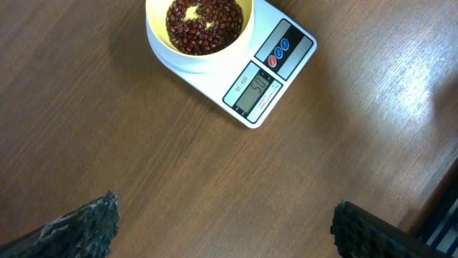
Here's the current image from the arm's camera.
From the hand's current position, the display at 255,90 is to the right.
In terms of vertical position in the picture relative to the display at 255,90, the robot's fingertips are further down.
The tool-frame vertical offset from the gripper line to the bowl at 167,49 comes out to 38 mm up.
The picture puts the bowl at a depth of 256 mm.
